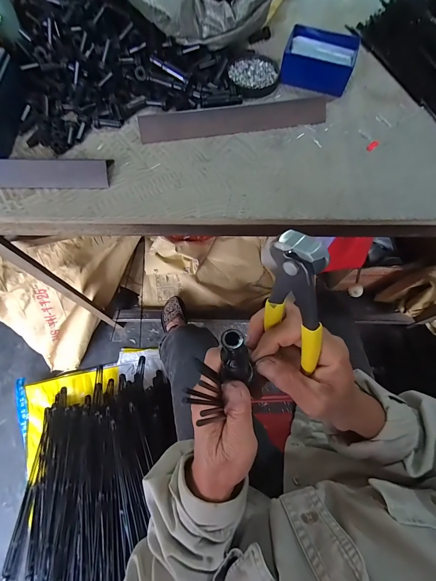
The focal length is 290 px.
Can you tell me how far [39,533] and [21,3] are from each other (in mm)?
1320

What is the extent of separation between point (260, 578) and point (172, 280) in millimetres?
934

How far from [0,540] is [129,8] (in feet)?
4.824

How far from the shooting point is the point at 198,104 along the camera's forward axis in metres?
0.453

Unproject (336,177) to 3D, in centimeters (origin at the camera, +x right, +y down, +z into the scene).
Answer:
(16.9, -16.2, 41.0)

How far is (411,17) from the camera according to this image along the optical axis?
0.488 metres

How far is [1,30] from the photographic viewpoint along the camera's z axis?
45.9 centimetres

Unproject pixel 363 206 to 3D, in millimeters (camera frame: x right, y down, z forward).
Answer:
(200, -116, 394)

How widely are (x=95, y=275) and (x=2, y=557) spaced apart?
3.168ft

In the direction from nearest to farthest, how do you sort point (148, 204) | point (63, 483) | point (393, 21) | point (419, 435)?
point (419, 435) → point (148, 204) → point (393, 21) → point (63, 483)

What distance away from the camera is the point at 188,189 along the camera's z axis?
1.309 ft

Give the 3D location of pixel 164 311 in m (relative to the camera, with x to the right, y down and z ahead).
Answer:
(-0.184, 0.074, 0.988)

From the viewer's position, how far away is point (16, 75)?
0.428 metres

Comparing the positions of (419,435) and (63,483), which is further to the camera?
(63,483)

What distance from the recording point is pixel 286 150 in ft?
1.411

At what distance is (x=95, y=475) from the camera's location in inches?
32.91

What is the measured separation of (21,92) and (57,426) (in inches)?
38.68

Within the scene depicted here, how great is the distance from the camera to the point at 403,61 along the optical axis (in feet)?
1.613

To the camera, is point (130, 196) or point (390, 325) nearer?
point (130, 196)

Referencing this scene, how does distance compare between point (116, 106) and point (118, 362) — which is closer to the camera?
point (116, 106)

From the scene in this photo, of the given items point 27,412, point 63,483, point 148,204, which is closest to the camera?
point 148,204

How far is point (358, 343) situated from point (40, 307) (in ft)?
2.706

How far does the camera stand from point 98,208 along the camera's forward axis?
38.8 centimetres
